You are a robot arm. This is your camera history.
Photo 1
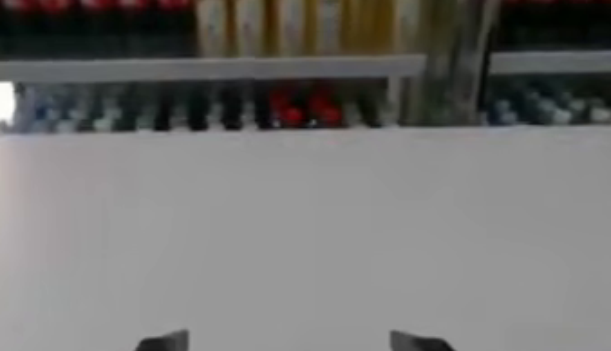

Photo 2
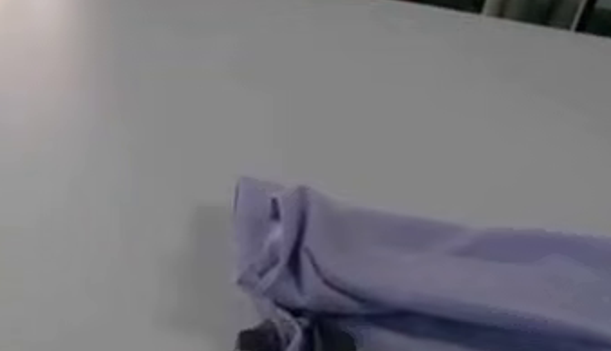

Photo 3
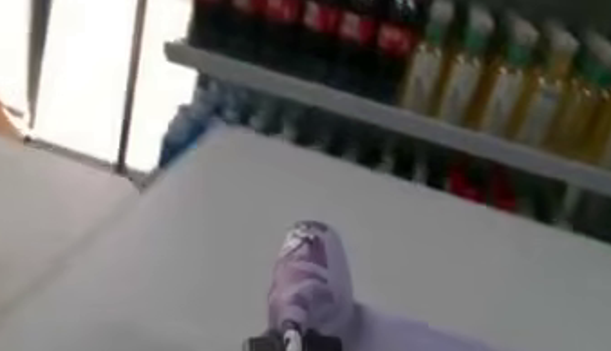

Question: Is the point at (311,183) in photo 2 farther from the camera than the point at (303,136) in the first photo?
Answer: no

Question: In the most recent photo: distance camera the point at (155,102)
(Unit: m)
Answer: about 1.770 m

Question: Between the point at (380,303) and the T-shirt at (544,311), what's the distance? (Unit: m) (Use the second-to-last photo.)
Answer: about 0.070 m

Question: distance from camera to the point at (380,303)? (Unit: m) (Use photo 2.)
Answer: about 0.255 m

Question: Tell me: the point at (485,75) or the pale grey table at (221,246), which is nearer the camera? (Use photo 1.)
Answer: the pale grey table at (221,246)

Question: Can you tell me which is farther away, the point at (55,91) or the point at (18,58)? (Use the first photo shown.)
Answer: the point at (55,91)

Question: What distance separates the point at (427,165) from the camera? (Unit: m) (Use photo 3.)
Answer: about 1.314 m

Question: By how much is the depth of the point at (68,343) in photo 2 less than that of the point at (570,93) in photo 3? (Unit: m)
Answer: 0.873 m

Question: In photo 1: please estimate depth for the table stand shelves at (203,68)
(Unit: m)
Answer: about 1.115 m

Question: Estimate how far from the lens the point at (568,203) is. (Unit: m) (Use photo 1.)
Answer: about 0.532 m

